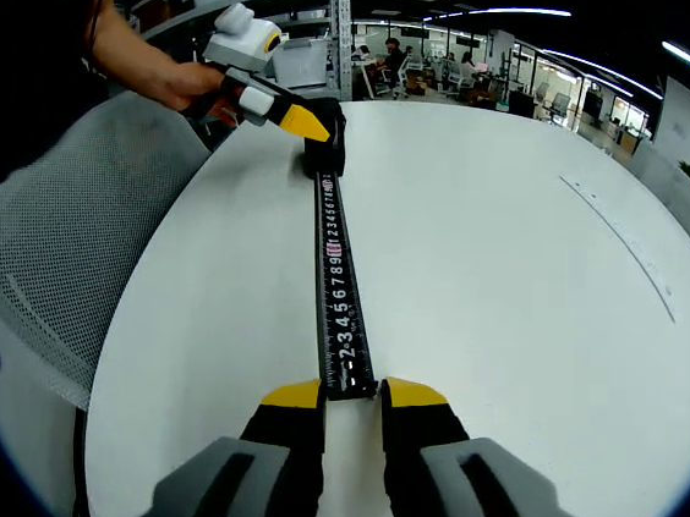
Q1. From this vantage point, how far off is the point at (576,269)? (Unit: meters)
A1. about 0.167 meters

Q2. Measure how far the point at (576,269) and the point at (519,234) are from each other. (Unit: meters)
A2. about 0.070 meters

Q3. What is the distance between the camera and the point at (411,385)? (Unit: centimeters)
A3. about 9.1 centimeters

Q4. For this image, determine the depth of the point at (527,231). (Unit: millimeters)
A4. about 205 millimeters

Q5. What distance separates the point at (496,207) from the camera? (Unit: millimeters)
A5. about 234 millimeters

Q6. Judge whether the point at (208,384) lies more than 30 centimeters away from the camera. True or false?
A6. false

